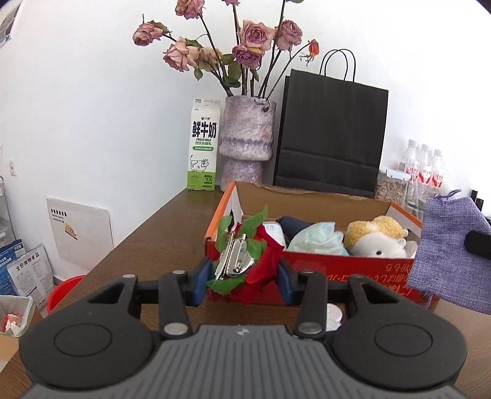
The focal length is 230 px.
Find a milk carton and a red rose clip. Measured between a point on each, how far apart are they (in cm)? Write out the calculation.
Milk carton: pixel (204, 144), depth ≈ 54.1 cm
Red rose clip: pixel (245, 261), depth ≈ 13.5 cm
Offset in the image plane ≈ 20.6 cm
Depth offset = 54.1 − 13.5 = 40.6 cm
Total distance = √(offset in the image plane² + depth offset²) = √(20.6² + 40.6²) = 45.5 cm
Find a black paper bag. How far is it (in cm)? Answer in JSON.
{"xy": [331, 132], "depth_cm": 48.7}
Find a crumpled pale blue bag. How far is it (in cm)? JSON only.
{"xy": [319, 239], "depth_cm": 20.9}
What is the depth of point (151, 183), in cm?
69.5
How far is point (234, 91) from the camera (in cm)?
50.1
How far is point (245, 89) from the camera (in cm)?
46.1
